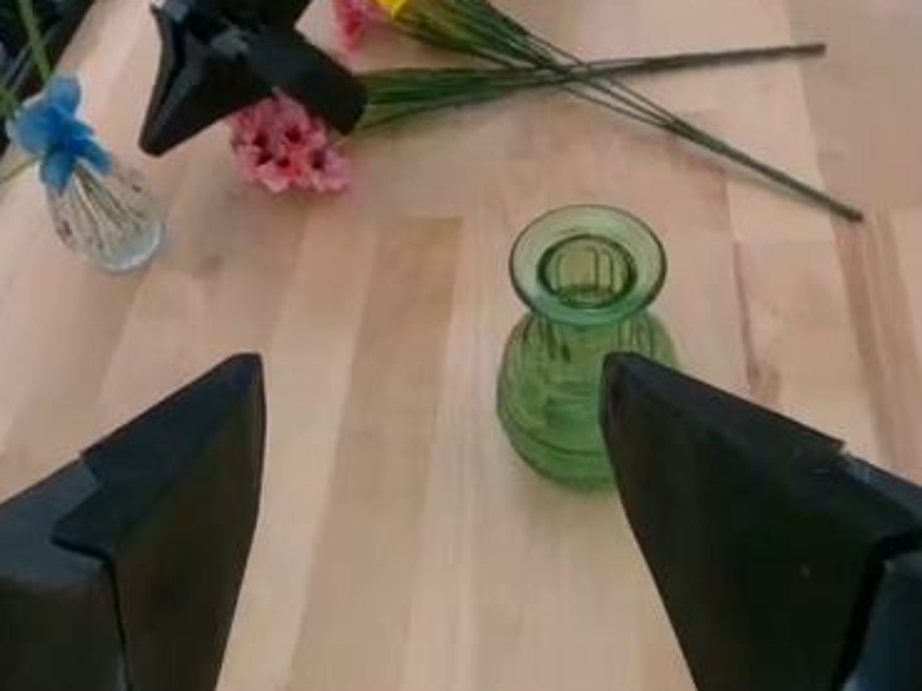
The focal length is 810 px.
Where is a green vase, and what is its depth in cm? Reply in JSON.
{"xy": [586, 253], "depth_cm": 27.6}
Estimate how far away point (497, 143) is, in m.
0.50
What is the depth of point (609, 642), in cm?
31.7
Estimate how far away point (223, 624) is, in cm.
8.8
